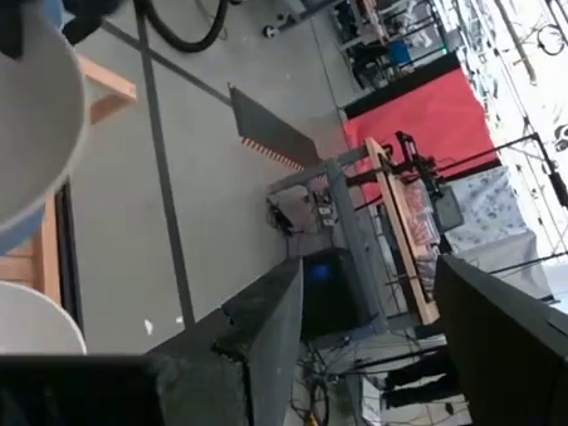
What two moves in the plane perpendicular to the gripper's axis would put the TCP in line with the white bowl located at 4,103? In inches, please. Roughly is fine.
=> Move the gripper 9 inches to the left and 1 inch up.
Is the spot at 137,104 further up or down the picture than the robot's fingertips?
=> In the picture, the spot at 137,104 appears further up.
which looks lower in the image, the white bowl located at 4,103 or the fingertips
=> In the image, the fingertips appear lower than the white bowl located at 4,103.
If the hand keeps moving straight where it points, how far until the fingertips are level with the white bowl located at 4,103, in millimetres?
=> It's 181 millimetres.
